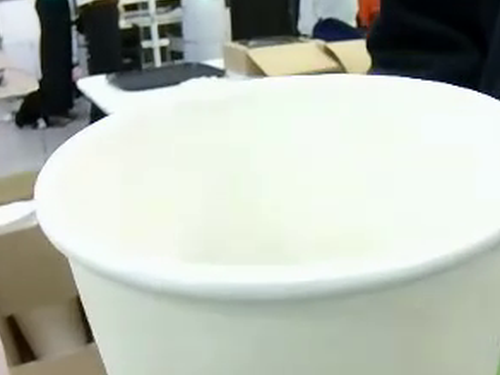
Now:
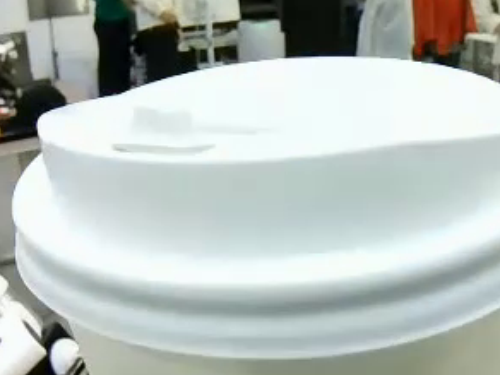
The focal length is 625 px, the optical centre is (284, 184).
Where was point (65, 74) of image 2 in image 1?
[11, 58]
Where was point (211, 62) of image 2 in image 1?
[155, 39]
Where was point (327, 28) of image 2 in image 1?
[276, 4]
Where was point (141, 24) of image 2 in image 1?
out of view
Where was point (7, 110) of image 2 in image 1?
out of view
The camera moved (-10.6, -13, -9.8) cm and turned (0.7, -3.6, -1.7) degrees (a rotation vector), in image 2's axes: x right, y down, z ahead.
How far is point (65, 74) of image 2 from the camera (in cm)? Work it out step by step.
Same point in image 1: (11, 58)
Lens distortion: too large to triangulate
Depth by eye ≈ 602.9 cm
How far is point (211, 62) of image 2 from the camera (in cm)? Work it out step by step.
Same point in image 1: (155, 39)
Lens distortion: too large to triangulate
Depth by eye ≈ 516.0 cm
